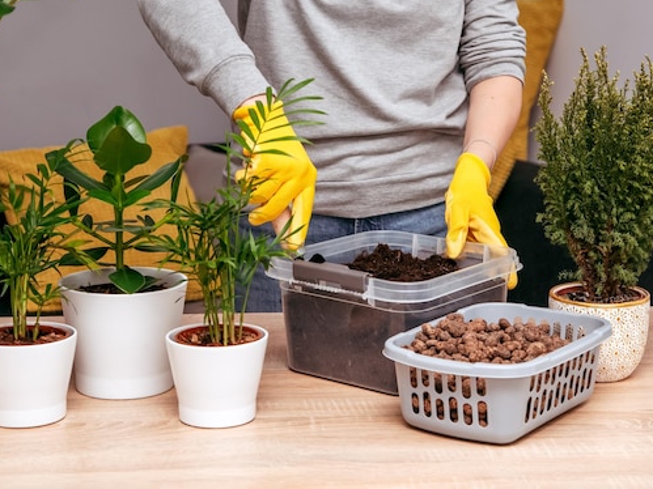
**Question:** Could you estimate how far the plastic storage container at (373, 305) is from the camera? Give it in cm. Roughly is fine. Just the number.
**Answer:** 183

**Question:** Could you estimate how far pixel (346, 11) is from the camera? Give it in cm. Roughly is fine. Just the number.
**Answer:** 232

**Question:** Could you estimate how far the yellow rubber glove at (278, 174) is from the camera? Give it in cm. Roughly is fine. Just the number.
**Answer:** 198

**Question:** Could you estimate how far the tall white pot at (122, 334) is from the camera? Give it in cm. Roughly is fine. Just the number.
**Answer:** 180

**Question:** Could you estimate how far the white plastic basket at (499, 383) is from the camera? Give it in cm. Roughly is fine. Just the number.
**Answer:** 168

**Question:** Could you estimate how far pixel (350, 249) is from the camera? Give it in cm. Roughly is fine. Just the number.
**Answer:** 205

